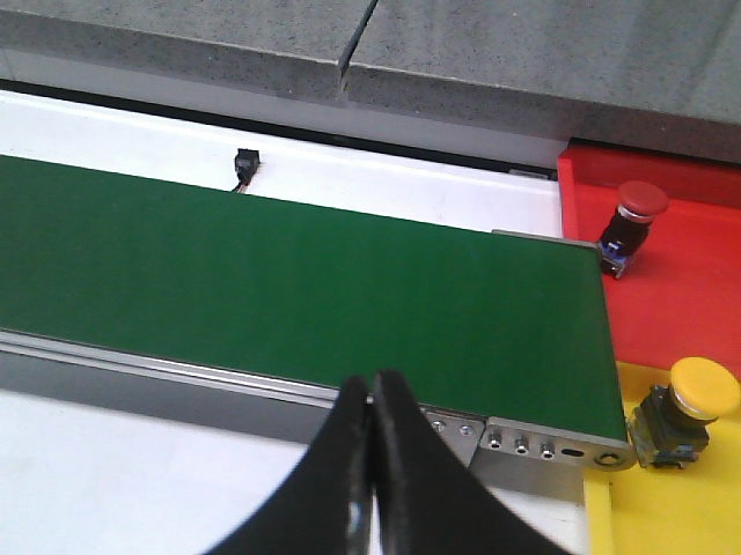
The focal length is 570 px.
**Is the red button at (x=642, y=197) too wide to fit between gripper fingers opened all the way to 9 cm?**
nope

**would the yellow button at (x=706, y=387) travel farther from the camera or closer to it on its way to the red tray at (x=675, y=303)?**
farther

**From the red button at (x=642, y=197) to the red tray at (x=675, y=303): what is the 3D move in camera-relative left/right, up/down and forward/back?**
right: 4.2 cm, down: 8.4 cm, forward: 3.1 cm

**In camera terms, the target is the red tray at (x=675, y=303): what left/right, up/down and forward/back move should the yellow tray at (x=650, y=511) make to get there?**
right: 8.0 cm, up: 11.8 cm, forward: 12.1 cm

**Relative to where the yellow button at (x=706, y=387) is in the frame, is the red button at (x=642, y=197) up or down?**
up

